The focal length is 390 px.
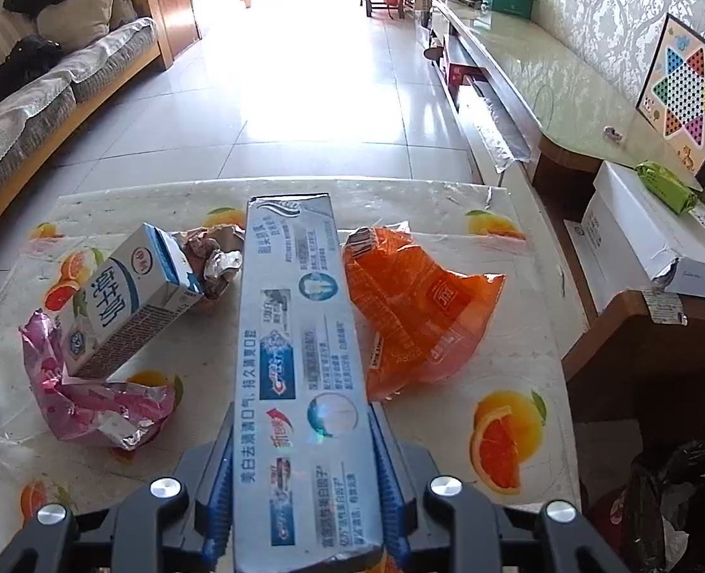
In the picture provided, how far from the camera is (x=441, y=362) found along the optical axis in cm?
23.7

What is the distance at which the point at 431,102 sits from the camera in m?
1.504

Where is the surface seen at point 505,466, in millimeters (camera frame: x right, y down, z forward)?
(98, 109, 212)

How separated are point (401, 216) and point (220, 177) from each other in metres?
0.957

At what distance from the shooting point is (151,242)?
214 mm

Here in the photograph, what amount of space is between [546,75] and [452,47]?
1.753ft

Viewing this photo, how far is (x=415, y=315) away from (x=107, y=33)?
2.169m

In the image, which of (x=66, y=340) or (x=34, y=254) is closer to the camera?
(x=66, y=340)

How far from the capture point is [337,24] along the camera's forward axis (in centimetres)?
240.6

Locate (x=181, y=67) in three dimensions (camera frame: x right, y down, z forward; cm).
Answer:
(-97.7, -134.5, 192.3)

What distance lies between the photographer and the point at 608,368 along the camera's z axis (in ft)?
1.567

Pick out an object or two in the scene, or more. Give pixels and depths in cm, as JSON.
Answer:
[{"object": "pink foil wrapper", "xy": [98, 406], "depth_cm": 20.5}, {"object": "table", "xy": [518, 361], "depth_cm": 25.9}, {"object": "orange snack bag", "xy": [410, 311], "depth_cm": 24.2}, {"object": "long silver-blue toothpaste box", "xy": [302, 374], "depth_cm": 10.3}, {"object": "blue-and-white milk carton", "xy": [130, 304], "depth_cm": 20.6}]

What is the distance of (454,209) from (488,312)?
0.504 feet

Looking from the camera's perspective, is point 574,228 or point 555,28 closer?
point 574,228

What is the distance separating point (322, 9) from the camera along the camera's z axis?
110.35 inches

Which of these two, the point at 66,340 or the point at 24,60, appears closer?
the point at 66,340

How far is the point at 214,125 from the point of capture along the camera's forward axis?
137.5cm

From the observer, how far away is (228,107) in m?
1.481
